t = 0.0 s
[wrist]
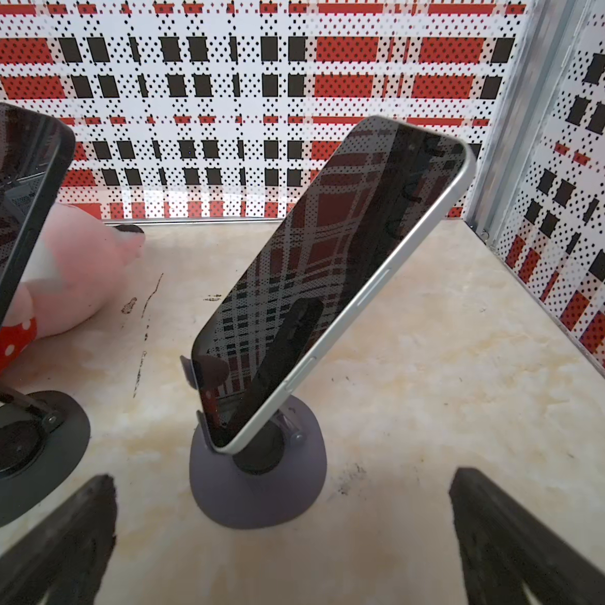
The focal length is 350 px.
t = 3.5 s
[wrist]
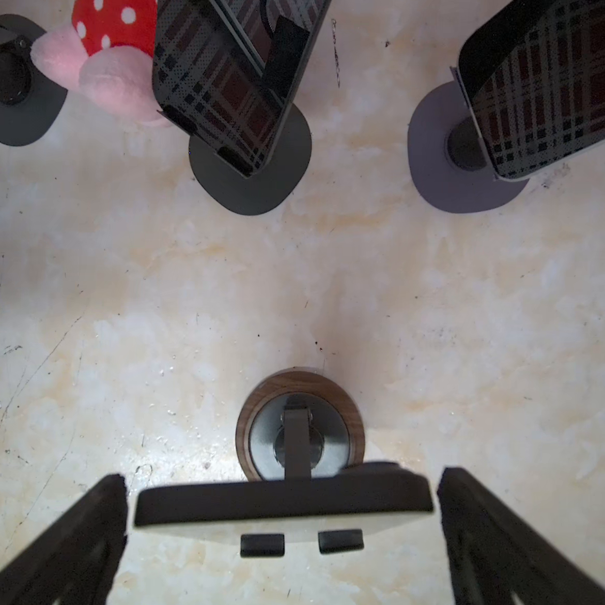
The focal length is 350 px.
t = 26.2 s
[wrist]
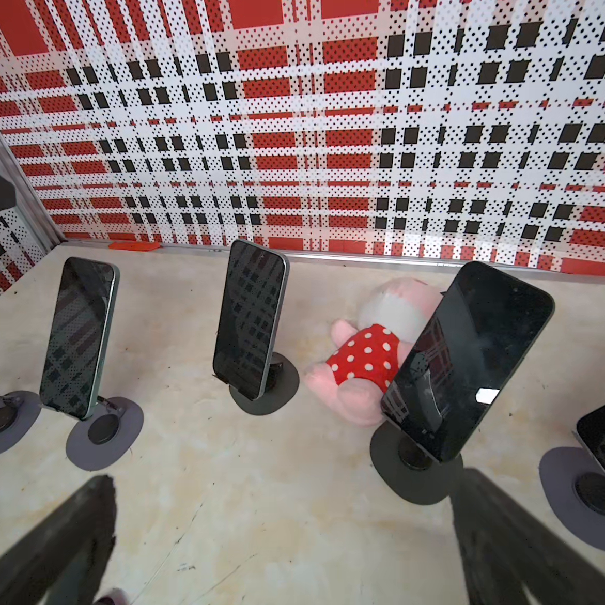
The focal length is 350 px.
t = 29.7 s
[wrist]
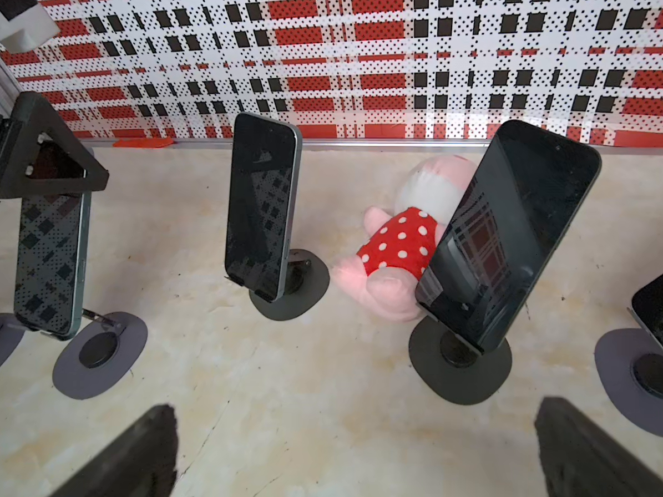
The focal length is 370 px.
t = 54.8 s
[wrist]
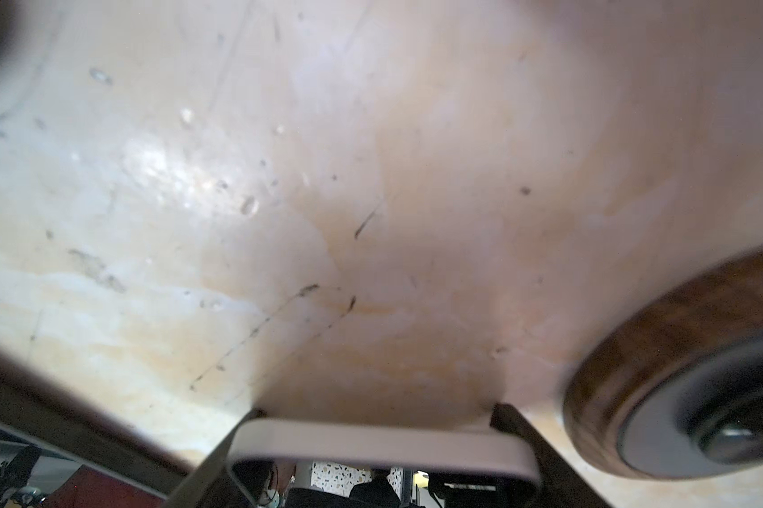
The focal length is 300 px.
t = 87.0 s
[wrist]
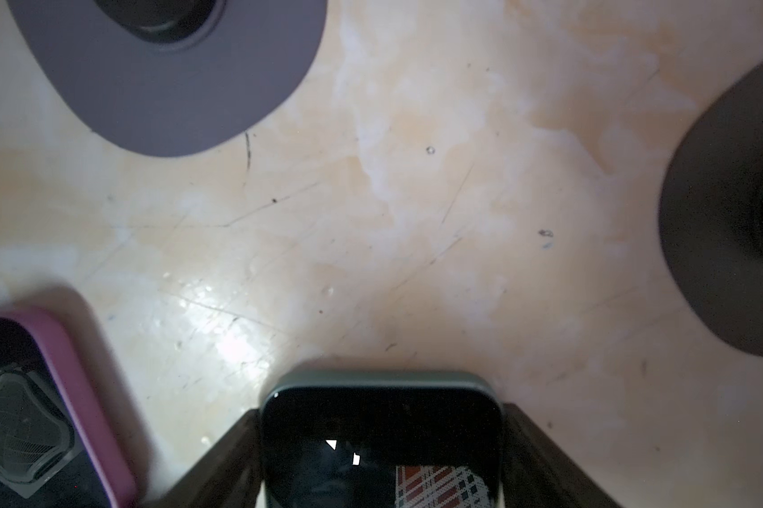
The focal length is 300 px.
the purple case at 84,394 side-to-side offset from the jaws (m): left by 0.09
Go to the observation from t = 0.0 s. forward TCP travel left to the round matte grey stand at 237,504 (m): 0.06
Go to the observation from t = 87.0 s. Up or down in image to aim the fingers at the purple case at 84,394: up
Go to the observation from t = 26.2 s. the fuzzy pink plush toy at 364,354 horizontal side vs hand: right
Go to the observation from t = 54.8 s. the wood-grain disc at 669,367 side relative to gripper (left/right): right
